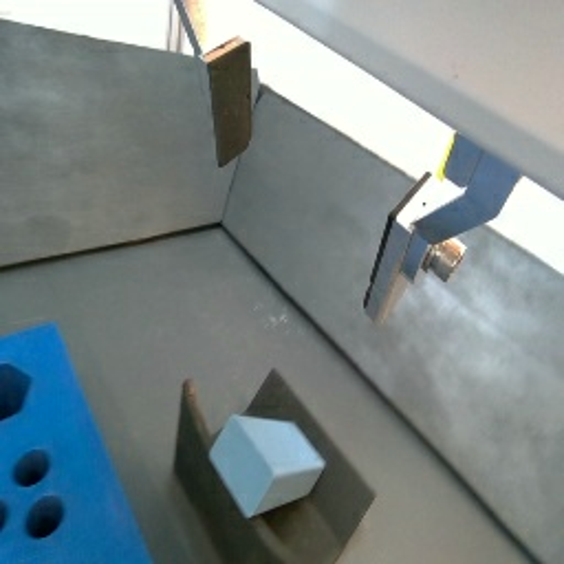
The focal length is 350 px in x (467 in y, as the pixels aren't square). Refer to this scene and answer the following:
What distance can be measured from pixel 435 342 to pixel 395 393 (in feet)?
0.20

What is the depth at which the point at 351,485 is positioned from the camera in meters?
0.27

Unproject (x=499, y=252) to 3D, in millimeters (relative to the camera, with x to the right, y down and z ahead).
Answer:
(259, -28, 396)

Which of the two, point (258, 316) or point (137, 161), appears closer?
point (258, 316)

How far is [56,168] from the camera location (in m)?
0.40

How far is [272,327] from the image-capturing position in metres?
0.43

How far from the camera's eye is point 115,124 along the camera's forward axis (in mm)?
450

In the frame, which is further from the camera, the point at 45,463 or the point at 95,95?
the point at 95,95

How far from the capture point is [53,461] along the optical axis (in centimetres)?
20.5

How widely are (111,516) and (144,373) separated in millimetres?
144

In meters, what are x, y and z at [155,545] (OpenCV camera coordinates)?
(-0.083, 0.136, 0.237)

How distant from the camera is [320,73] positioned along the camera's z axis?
0.64 m

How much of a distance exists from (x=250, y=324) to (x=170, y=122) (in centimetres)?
26.2

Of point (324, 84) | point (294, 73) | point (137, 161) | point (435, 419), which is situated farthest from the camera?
point (294, 73)

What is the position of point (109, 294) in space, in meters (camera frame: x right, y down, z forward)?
(-0.188, 0.008, 0.388)

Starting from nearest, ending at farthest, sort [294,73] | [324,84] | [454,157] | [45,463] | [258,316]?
[454,157] → [45,463] → [258,316] → [324,84] → [294,73]

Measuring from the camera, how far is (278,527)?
260 mm

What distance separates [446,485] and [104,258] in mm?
428

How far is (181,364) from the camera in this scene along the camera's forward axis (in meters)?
0.35

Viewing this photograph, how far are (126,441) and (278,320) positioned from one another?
8.38 inches

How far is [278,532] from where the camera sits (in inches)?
10.15

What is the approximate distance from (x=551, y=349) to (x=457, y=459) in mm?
129

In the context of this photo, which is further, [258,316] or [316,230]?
[316,230]
